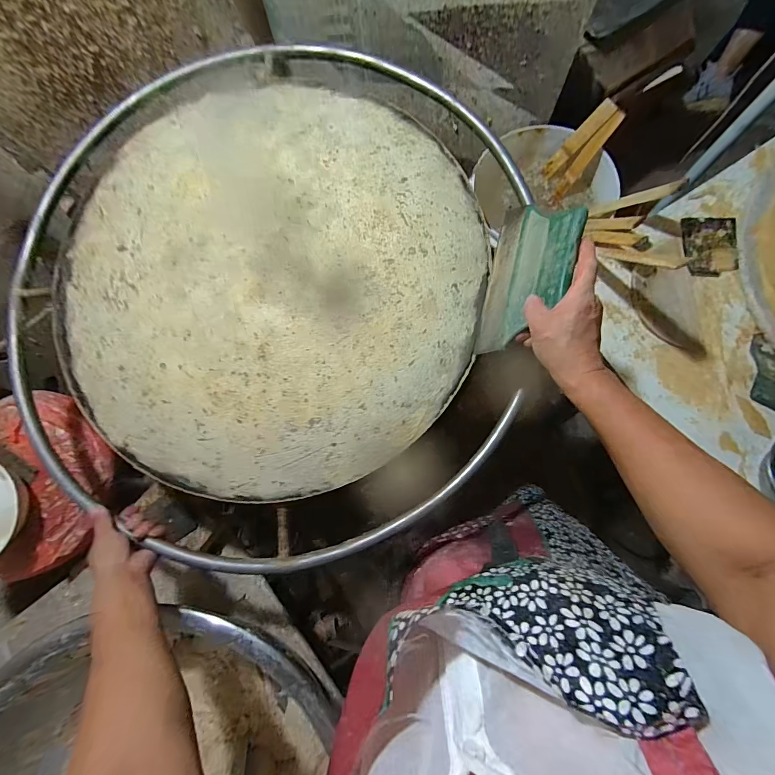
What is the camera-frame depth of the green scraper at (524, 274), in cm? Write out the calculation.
Edge pixels: (532, 205), (495, 351)
Physical size parallel to the image plane ≈ 18.4 cm
Apparent size = √((532 - 495)² + (351 - 205)²) = 151 px
Focal length ≈ 370 px
Depth = focal length · physical size / apparent size = 370 · 18.4 / 151 = 45.1 cm
